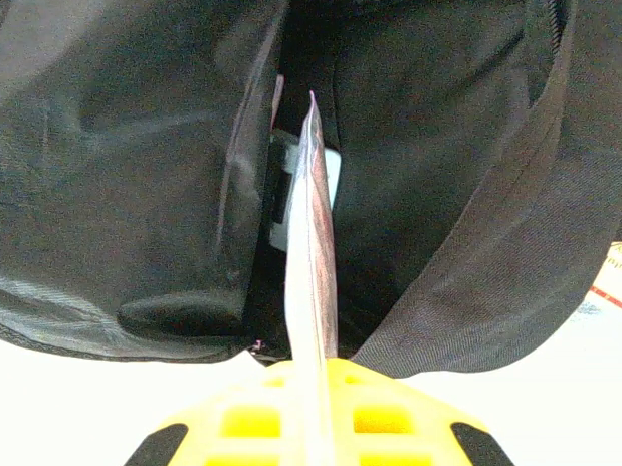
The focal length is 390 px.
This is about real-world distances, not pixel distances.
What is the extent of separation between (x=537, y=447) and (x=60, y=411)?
2.044 ft

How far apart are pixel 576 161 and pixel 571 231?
31mm

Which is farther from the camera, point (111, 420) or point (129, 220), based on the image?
point (111, 420)

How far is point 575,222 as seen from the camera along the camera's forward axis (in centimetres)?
16.1

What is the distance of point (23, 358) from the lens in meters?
0.559

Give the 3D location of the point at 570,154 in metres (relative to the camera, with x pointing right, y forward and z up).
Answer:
(0.112, 0.166, 0.034)

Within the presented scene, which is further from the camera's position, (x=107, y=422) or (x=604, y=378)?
(x=107, y=422)

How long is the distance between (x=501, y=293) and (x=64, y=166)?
7.76 inches

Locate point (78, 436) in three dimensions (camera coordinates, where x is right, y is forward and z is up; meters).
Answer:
(-0.351, 0.595, -0.308)

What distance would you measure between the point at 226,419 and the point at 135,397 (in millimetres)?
682

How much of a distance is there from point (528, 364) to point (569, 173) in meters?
0.180

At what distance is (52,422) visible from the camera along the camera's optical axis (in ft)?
1.887

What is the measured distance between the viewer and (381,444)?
0.192 ft

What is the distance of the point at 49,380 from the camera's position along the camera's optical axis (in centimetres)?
57.7

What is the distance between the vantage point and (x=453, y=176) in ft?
0.866

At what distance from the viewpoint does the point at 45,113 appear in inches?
6.41

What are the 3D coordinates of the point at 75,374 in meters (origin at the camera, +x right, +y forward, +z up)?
(-0.357, 0.598, -0.215)

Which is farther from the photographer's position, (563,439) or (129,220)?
(563,439)

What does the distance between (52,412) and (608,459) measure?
667mm

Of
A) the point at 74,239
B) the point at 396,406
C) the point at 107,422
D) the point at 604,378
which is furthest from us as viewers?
the point at 107,422

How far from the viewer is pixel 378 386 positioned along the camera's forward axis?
0.248 ft

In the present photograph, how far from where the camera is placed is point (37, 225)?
0.172 m

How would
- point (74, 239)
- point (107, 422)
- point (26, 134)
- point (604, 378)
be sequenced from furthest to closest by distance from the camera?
point (107, 422)
point (604, 378)
point (74, 239)
point (26, 134)
